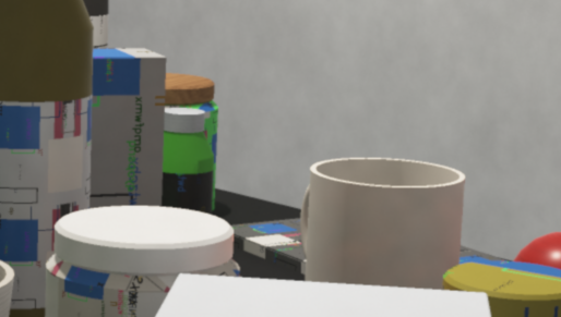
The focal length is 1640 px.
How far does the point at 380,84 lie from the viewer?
148.9 cm

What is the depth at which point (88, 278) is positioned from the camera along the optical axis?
28.52 inches

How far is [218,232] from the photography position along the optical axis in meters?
0.747

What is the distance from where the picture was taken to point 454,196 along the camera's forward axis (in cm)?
94.8

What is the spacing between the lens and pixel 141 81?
983 mm

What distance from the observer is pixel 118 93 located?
3.213 feet

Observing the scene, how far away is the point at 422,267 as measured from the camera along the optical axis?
37.02 inches

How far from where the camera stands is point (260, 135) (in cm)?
160.3

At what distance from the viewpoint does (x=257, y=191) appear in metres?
1.614
